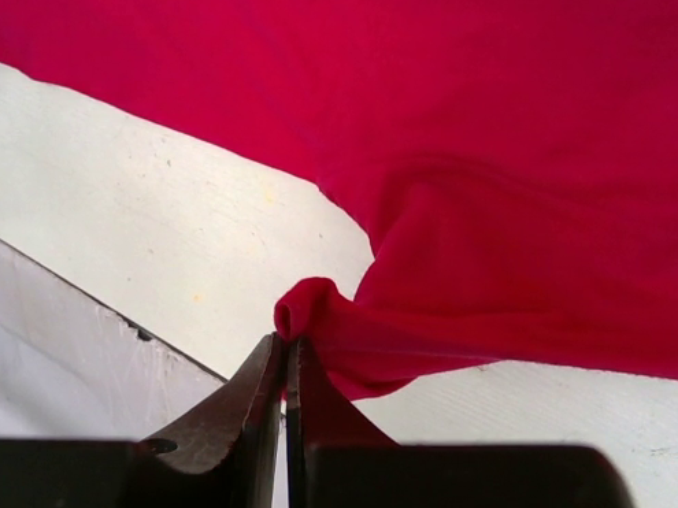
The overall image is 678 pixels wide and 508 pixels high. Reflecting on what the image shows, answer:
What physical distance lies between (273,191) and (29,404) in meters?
0.446

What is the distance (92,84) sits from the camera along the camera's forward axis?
0.286 metres

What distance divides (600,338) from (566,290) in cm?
2.3

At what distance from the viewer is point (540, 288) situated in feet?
0.719

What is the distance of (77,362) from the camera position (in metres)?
0.433

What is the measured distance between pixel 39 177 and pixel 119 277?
8.5 cm

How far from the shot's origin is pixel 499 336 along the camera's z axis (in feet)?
0.746

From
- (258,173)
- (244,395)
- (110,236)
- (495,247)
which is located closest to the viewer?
(244,395)

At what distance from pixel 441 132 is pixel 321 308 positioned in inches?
3.49

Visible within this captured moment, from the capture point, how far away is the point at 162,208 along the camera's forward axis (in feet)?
1.002

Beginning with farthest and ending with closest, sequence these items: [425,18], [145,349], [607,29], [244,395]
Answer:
[145,349] → [425,18] → [607,29] → [244,395]

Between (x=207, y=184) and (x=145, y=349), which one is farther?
(x=145, y=349)

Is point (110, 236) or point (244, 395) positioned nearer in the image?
point (244, 395)

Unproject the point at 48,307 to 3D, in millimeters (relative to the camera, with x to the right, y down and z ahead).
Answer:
(-232, 42, 412)

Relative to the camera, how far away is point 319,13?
21.3cm

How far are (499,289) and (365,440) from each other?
164 millimetres

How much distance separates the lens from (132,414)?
0.428 m

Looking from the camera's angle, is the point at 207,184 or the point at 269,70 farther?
the point at 207,184

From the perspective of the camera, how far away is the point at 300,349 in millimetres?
124

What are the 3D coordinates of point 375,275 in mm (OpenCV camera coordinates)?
(16, 10, 232)

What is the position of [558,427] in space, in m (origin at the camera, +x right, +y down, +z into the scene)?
(0.100, 0.079, 0.244)

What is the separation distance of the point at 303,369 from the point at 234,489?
59 millimetres

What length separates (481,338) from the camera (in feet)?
0.751
